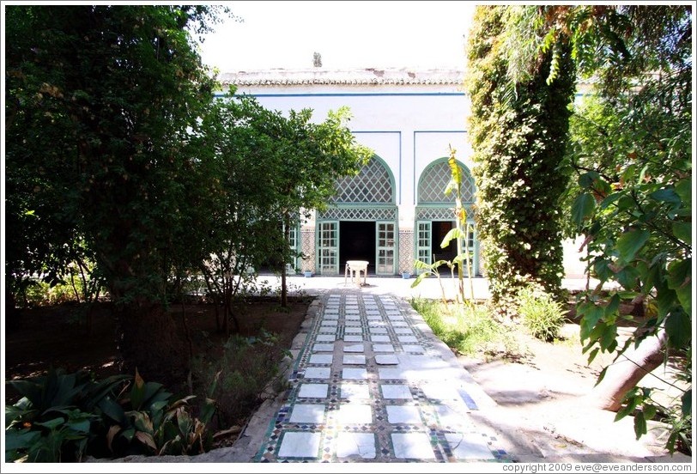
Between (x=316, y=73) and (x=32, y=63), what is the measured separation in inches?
426

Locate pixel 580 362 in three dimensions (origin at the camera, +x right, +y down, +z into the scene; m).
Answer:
(2.76, 1.49, 4.18)

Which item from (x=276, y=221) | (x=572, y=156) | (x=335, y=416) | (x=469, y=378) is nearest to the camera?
(x=572, y=156)

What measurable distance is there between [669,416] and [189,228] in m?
4.24

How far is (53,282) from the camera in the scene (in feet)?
15.0

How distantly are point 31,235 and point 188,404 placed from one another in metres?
2.97

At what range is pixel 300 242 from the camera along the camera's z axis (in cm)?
1223

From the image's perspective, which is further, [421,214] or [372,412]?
[421,214]

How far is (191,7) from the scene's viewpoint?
15.8 feet

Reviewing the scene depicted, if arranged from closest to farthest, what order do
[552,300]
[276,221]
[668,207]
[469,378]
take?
[668,207] → [469,378] → [276,221] → [552,300]

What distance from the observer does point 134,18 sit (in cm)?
287

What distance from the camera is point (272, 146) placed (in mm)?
5152

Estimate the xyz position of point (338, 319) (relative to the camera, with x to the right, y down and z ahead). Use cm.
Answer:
(-17, 141, 599)

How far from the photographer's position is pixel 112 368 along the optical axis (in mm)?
3848

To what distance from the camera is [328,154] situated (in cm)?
646

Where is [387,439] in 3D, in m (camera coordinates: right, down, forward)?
(0.27, 1.38, 2.41)

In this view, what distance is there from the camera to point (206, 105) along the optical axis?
13.3 feet

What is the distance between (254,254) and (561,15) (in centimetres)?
438

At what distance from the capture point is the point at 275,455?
2221 mm

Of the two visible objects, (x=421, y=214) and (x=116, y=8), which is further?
(x=421, y=214)

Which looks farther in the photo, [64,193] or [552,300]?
[552,300]

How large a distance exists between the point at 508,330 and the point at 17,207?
20.6 feet

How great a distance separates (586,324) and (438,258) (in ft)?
48.1
